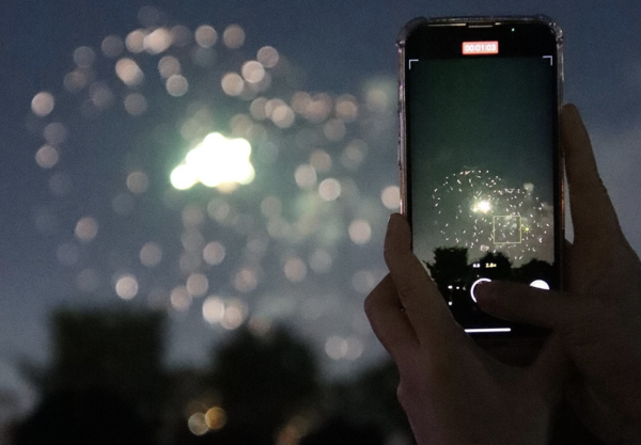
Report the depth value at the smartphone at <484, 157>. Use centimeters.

Roughly 46.6 centimeters from the viewpoint.

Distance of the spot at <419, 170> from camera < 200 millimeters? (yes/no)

No.

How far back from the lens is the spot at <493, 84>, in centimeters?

Approximately 47.1 centimeters.

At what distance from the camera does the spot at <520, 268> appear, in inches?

I'd estimate 18.1 inches.

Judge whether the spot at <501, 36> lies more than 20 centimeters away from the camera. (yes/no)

Yes.

